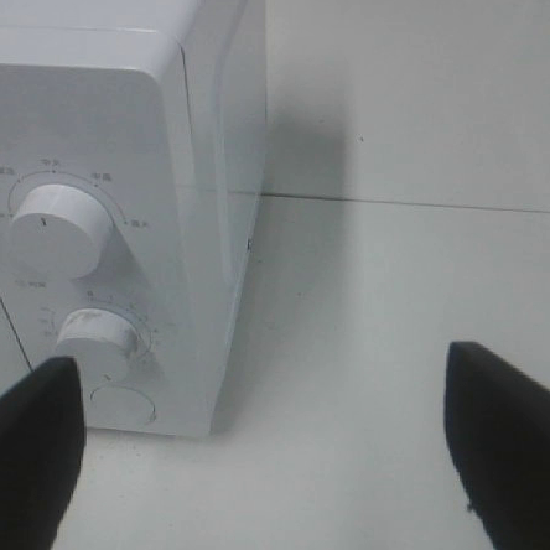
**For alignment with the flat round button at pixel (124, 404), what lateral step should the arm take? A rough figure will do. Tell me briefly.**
Roughly 7 centimeters left for the flat round button at pixel (124, 404).

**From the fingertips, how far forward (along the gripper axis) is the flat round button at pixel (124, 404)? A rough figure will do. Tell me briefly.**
18 centimeters forward.

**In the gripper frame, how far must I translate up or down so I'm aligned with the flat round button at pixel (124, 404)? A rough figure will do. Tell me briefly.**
Roughly 14 centimeters down.

